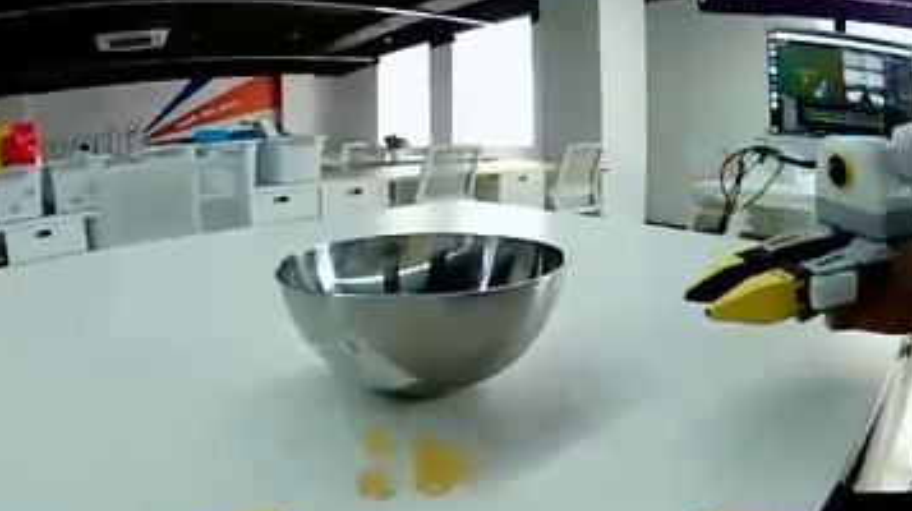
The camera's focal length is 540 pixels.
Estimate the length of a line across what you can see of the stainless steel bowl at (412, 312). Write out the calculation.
True span ~ 15.9 cm
Edge pixels: (289, 314), (550, 314)
Apparent span = 550 - 289 = 261 px
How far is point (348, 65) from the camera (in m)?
6.112
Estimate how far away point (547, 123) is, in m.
4.903
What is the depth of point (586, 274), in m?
0.699
